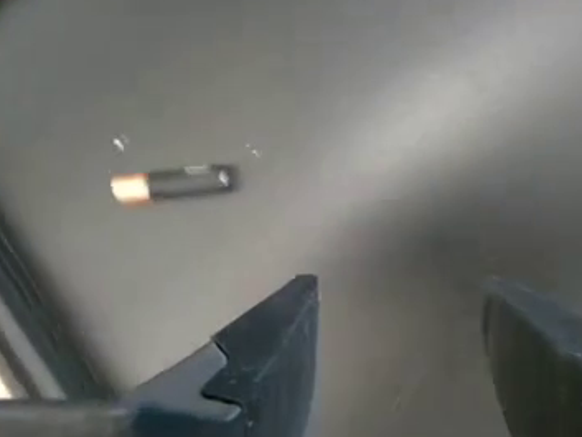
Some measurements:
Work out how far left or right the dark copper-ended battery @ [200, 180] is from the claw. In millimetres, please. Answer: 71 mm to the left
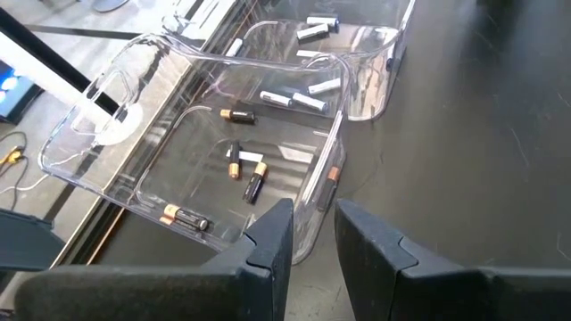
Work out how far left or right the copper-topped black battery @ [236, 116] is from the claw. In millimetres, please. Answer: 73 mm to the left
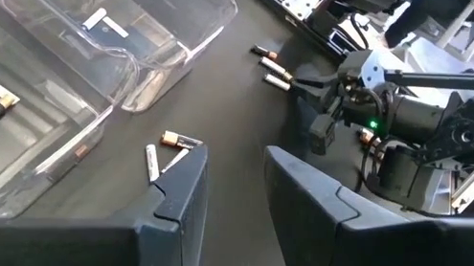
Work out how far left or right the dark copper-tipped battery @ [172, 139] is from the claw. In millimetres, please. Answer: 50 mm to the left
